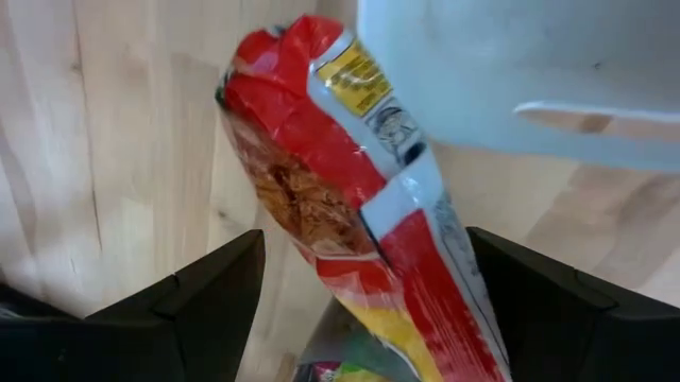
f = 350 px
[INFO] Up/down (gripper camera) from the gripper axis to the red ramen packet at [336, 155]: up
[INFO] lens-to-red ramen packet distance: 3 in
